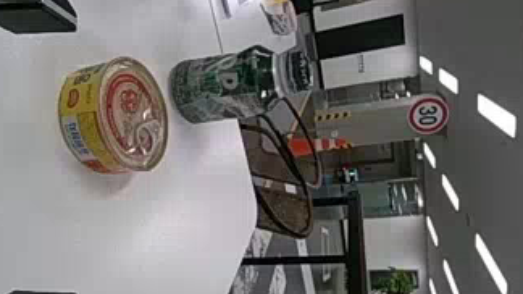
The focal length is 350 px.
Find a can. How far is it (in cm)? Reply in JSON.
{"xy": [112, 105], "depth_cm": 21.5}
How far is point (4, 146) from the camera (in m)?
0.174
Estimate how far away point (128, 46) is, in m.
0.284
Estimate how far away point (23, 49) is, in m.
0.191
